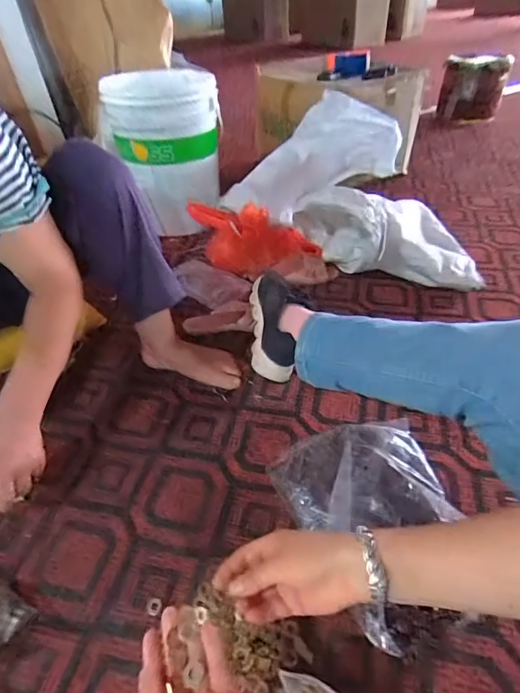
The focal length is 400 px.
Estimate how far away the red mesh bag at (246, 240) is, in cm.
101.5
